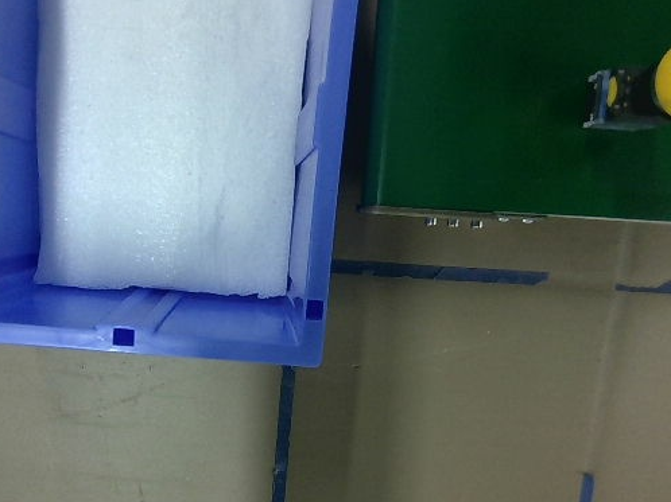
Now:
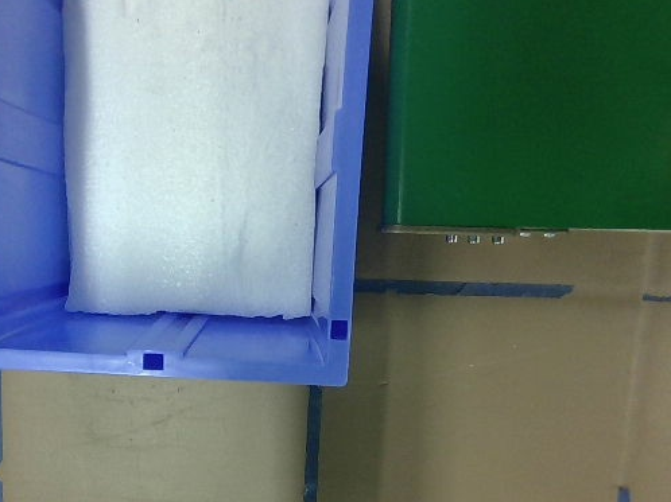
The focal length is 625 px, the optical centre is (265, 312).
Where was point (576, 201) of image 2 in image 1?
[556, 187]
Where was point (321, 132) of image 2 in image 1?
[303, 107]
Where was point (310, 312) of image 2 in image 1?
[286, 292]
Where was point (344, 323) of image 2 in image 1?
[320, 303]
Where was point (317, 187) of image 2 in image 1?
[297, 164]
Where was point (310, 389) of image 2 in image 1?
[283, 369]
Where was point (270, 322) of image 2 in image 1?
[245, 300]
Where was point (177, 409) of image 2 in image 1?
[147, 387]
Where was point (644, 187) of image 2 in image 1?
[624, 176]
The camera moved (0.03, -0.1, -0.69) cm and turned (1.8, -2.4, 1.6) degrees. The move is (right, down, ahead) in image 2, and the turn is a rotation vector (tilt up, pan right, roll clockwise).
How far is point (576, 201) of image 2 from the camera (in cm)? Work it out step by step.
In image 1: (556, 187)
Lens distortion: small
Without the rotation = (556, 187) rotated by (-1.8, 2.4, -1.6) degrees = (583, 196)
Disparity in x = 583 - 576 = 7 px, too small to triangulate
Estimated depth ≈ 37.5 cm
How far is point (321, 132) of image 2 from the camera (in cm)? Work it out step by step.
In image 1: (303, 107)
Lens distortion: small
Without the rotation = (303, 107) rotated by (-1.8, 2.4, -1.6) degrees = (323, 127)
Disparity in y = 127 - 132 = -5 px, too small to triangulate
Estimated depth ≈ 39.7 cm
